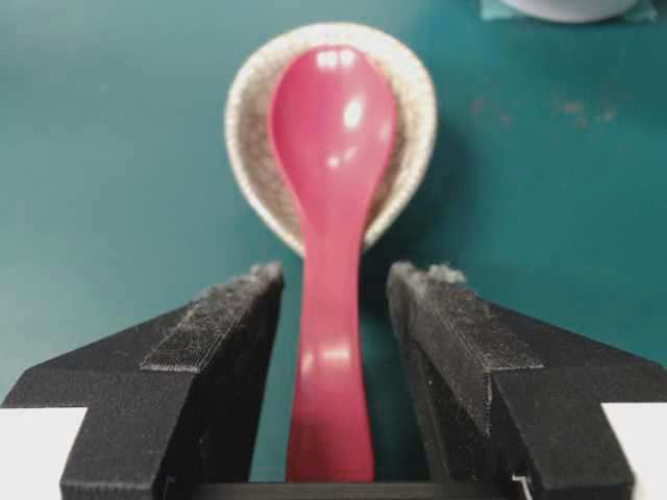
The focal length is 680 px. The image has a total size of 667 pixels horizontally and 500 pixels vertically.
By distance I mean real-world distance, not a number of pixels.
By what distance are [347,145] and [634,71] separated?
11.2 centimetres

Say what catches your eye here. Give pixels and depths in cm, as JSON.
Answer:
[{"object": "spoon", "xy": [331, 208], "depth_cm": 17.7}, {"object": "small speckled dish", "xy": [416, 114], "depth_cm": 18.4}]

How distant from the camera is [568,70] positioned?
23.3 cm

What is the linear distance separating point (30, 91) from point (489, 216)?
0.170 m

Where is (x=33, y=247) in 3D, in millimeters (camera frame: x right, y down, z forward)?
(-89, -4, 204)

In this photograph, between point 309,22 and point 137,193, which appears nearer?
point 137,193

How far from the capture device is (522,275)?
0.610 feet

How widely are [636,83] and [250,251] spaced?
14.1 centimetres

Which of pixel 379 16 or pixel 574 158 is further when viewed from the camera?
pixel 379 16

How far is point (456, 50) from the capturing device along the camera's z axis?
0.796 feet

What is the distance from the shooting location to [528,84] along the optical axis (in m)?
0.230

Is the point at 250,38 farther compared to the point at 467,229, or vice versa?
the point at 250,38

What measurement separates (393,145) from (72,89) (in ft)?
0.428

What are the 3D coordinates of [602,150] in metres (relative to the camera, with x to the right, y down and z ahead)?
(0.085, -0.034, 0.210)

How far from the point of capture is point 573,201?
0.200 meters

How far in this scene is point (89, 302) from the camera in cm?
19.0

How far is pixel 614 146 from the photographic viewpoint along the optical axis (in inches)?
8.32

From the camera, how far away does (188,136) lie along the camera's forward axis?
227 millimetres
